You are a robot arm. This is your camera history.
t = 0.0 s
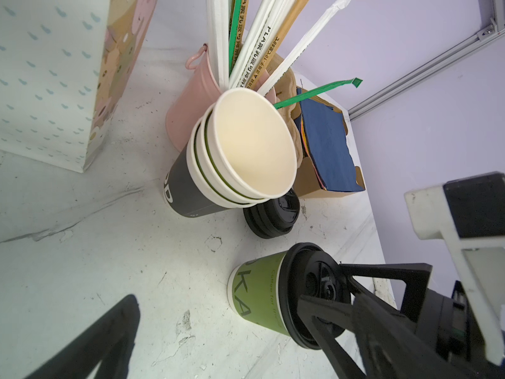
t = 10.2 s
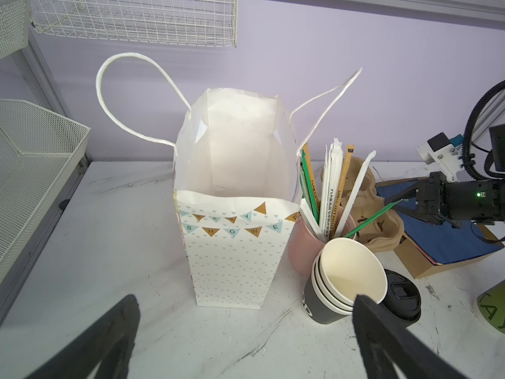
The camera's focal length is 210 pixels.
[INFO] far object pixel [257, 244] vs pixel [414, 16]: pixel [414, 16]
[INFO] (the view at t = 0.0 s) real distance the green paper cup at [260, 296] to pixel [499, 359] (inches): 6
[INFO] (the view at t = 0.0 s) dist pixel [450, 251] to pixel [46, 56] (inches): 9
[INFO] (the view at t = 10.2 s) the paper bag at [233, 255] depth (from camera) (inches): 10
